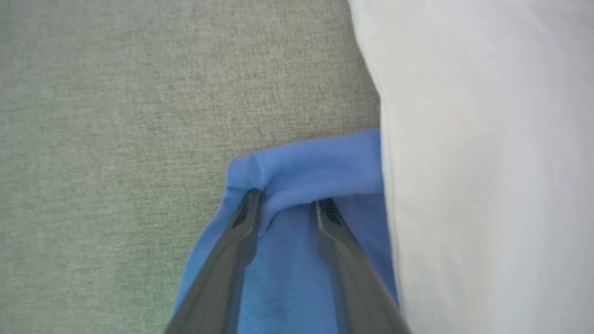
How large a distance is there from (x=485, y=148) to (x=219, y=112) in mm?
128

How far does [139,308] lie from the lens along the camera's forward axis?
0.101 m

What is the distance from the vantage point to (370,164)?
0.102 meters

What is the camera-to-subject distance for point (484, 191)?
0.105 m

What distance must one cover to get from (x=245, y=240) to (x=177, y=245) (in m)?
0.047

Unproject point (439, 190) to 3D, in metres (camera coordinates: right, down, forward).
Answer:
(0.067, 0.014, 0.106)

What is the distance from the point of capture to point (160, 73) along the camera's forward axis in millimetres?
111

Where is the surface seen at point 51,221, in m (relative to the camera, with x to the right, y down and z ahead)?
(-0.117, 0.029, 0.105)

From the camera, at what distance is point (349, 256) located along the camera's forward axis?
0.237 feet

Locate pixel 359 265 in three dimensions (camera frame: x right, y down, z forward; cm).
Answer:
(2.0, 3.2, 7.0)

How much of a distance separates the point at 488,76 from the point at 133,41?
0.179 metres

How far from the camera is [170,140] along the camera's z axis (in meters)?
0.108

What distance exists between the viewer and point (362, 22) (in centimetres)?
11.0

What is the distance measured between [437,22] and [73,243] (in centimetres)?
20.7

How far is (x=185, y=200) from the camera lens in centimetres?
10.5

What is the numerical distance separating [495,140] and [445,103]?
1.19 inches

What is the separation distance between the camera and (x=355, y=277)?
66 millimetres

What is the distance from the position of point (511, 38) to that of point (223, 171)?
6.27 inches
